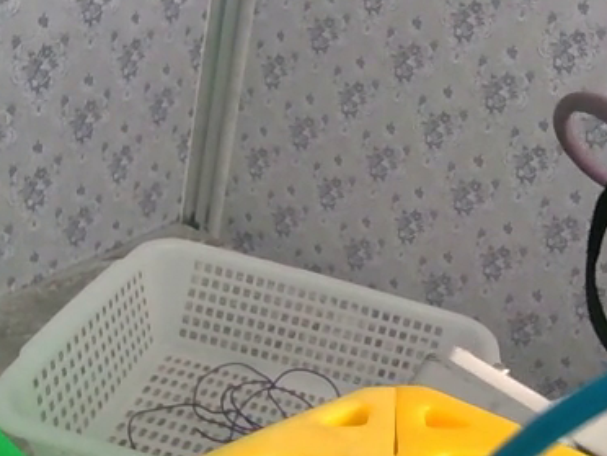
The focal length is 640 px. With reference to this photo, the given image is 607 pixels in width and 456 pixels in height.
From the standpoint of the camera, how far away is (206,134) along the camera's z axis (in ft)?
2.909

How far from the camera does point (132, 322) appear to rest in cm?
60.6

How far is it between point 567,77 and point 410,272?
0.309 metres

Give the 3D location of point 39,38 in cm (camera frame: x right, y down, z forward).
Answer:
(-24.9, -18.1, 63.0)

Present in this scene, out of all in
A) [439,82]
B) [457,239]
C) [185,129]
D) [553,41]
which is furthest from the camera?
[185,129]

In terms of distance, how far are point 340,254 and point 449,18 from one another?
1.110ft

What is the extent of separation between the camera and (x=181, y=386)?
2.014 ft

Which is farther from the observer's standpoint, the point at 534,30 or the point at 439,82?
the point at 439,82

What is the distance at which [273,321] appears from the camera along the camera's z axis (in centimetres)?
63.7

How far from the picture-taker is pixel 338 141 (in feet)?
2.664

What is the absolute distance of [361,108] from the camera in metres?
0.781

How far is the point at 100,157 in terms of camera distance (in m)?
0.761

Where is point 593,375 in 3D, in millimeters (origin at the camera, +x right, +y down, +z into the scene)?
(338, 172, 723)

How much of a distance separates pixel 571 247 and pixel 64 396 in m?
0.522

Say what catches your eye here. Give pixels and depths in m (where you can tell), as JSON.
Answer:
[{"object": "white basket", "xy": [100, 353], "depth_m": 0.557}, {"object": "dark cable", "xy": [239, 397]}]

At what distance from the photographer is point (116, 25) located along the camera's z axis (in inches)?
27.56

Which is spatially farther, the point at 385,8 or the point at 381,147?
the point at 381,147

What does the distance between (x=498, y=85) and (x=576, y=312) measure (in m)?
0.276
